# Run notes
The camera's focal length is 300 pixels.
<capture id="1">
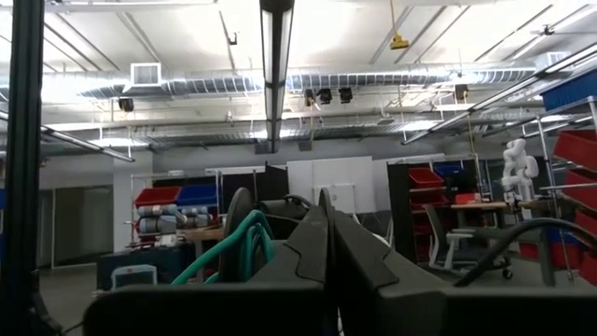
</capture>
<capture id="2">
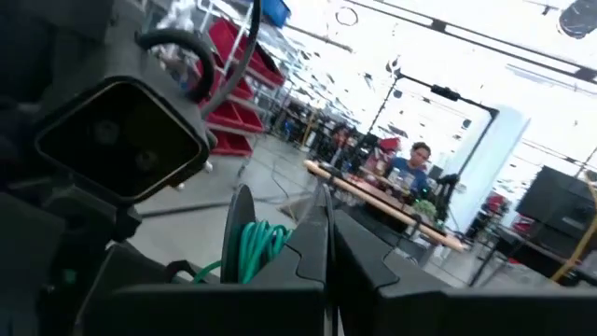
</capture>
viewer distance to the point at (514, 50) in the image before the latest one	3.88 meters
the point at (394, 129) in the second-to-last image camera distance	5.18 meters
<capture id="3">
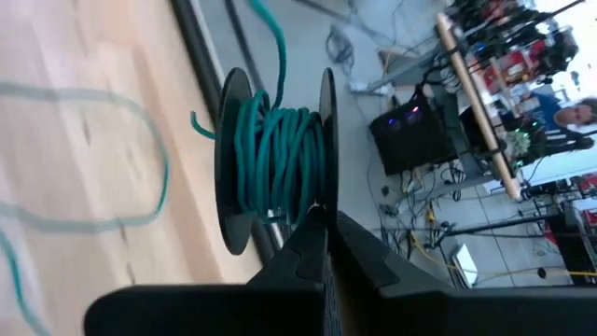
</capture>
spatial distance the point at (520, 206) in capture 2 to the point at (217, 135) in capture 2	2.72 meters
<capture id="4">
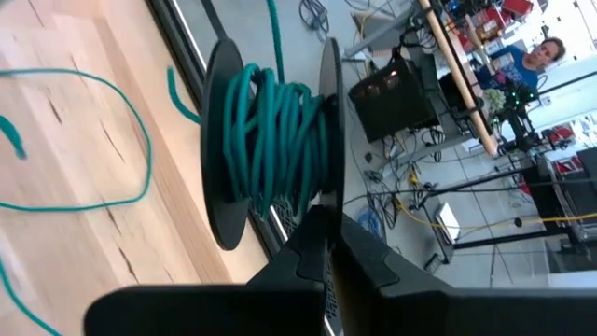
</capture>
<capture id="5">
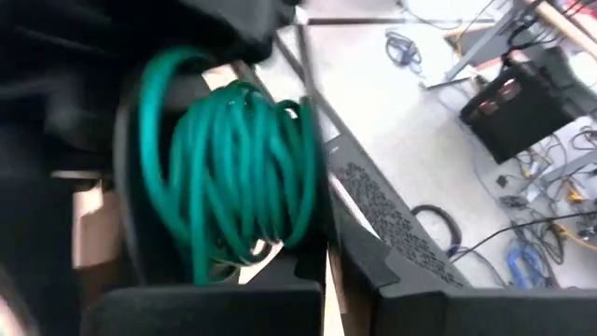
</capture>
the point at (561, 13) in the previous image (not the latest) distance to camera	3.25 meters
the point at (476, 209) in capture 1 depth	3.46 meters
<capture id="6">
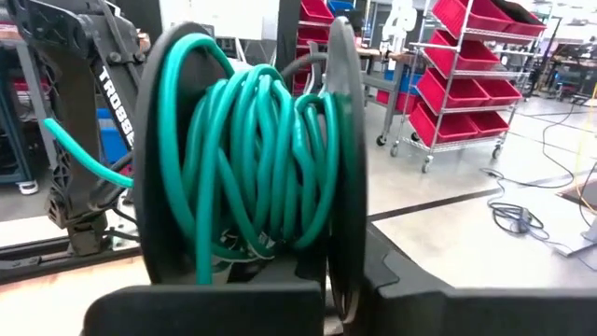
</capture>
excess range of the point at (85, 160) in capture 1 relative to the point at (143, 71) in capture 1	1.84 meters
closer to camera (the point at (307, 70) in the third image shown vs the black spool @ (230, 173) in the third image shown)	the black spool @ (230, 173) in the third image shown
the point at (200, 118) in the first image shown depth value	4.86 meters
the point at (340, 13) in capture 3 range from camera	2.74 meters
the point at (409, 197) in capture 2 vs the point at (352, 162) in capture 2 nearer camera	the point at (409, 197) in capture 2
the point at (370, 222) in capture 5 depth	0.60 meters
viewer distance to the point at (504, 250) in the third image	3.41 meters
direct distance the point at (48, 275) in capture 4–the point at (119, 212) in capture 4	0.06 meters
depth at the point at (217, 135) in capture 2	3.20 meters
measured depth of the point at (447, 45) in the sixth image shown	2.50 meters
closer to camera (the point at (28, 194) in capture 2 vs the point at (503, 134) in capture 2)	the point at (28, 194) in capture 2
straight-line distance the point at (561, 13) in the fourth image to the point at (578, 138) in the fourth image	1.38 meters
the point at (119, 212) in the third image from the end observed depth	0.25 meters
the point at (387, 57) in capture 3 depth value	3.24 meters
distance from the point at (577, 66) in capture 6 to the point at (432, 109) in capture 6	4.21 meters
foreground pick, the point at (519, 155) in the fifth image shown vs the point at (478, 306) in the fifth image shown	the point at (478, 306) in the fifth image shown
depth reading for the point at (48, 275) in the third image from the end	0.20 meters
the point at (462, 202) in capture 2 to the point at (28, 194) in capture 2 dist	4.50 meters
